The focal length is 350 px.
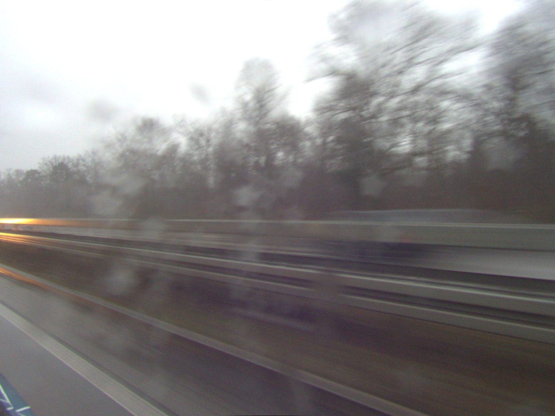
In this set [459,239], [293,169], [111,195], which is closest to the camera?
[459,239]

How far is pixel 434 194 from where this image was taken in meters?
38.3

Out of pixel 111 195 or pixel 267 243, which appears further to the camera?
pixel 111 195

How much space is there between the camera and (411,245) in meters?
3.27

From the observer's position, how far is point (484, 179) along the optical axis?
25.5 meters

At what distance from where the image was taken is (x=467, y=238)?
2.99m

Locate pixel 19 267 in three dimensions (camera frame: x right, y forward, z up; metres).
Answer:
(-6.88, 9.09, -1.53)

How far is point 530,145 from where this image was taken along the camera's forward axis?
2305cm

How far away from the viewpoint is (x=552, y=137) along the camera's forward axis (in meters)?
25.9

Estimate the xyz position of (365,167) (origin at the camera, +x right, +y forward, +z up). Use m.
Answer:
(9.11, 36.09, 4.05)

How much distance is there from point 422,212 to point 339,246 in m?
0.89

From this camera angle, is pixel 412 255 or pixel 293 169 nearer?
pixel 412 255

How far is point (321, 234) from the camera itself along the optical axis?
3.94 meters

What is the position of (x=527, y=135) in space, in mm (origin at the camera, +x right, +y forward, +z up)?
(23642, 33355, 6719)

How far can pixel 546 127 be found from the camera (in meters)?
25.1

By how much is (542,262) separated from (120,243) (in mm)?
7132

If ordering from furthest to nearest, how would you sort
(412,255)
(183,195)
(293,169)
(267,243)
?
(183,195), (293,169), (267,243), (412,255)

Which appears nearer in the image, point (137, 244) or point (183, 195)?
point (137, 244)

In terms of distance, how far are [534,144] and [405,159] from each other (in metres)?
8.42

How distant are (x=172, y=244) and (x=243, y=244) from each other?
1.70m

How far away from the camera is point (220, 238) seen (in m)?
5.05

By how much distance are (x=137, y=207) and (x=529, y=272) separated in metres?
63.4

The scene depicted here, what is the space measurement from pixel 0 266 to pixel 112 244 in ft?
14.0
